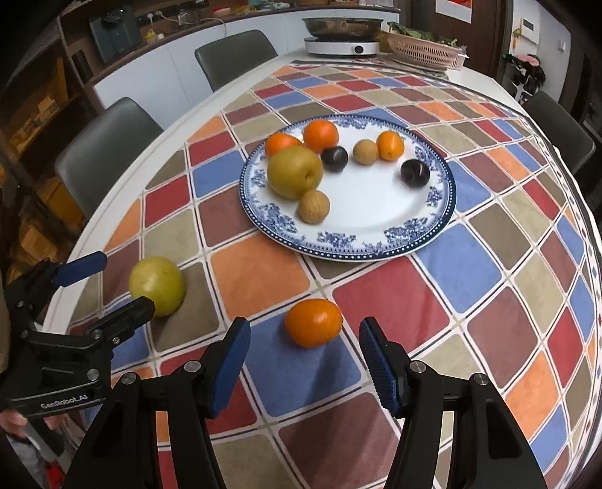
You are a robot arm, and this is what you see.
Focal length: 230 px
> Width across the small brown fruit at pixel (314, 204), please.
1.0 inches
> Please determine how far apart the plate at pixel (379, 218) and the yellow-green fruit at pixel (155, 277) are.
7.4 inches
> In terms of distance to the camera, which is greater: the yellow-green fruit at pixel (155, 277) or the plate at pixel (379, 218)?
The plate
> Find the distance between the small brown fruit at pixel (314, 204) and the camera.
7.1 inches
